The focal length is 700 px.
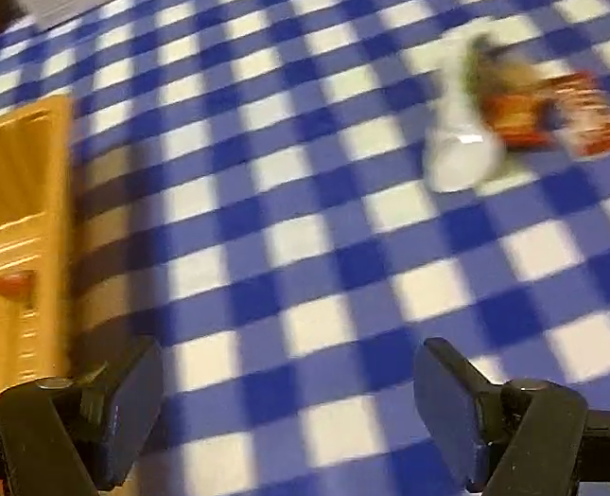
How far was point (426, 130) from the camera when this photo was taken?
0.39 m

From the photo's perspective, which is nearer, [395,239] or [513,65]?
[395,239]

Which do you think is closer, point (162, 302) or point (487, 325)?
point (487, 325)

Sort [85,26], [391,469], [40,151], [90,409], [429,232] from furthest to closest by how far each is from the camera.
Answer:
1. [85,26]
2. [40,151]
3. [429,232]
4. [391,469]
5. [90,409]

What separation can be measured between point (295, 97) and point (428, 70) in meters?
0.09

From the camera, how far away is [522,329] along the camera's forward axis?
29.3 cm

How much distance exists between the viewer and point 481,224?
1.098 feet

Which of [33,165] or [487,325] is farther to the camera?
[33,165]

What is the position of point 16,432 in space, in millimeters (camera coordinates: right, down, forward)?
(-35, 23, 80)

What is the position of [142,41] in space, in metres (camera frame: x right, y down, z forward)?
(-0.129, -0.163, 0.535)

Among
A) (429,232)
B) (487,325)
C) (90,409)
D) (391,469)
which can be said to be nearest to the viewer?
(90,409)

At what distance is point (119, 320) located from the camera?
0.36m

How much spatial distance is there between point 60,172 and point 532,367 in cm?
25.2

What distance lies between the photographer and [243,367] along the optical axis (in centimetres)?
32.1

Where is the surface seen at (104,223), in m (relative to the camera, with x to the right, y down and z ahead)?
(-0.119, -0.013, 0.411)

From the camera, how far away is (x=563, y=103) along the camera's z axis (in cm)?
35.5

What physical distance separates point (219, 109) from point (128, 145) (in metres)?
0.07

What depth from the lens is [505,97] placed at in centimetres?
36.3

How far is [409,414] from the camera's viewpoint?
0.28m

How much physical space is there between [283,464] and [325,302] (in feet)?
0.27

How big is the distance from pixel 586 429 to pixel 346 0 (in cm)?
45.5

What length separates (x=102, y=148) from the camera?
46.0 cm

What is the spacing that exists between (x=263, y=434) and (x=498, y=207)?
0.15 metres
